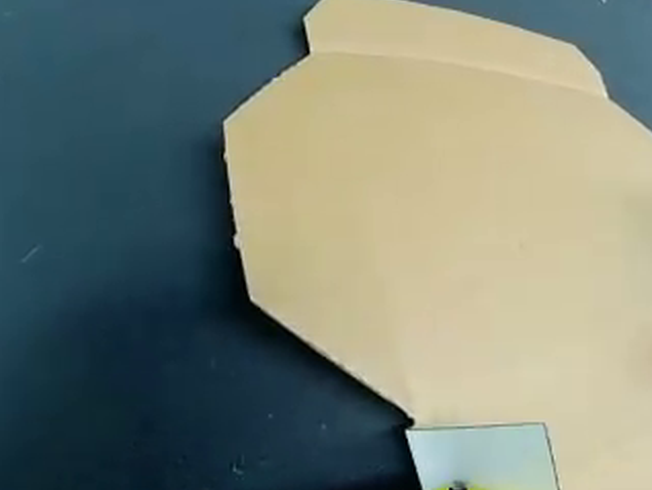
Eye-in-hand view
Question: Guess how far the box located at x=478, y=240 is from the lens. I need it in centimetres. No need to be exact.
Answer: 15 centimetres

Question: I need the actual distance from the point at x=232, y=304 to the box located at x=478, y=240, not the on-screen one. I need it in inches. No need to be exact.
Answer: 3 inches

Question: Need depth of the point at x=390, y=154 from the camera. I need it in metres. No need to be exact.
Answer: 0.15 metres

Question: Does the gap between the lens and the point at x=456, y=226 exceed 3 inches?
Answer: yes

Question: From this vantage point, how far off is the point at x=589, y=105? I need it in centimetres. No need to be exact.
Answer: 20 centimetres

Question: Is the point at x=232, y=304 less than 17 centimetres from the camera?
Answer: yes

